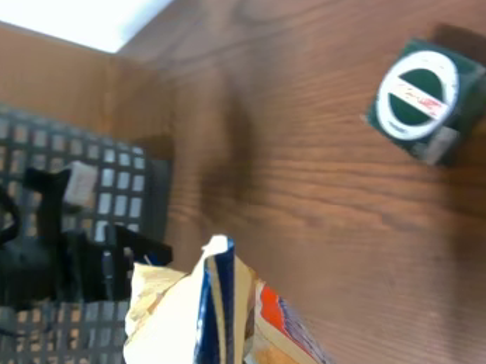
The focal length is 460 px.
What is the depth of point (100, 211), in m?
0.593
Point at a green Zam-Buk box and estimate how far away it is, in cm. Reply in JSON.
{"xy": [437, 92], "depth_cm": 27.7}
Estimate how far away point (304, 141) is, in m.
0.418
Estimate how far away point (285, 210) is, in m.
0.431
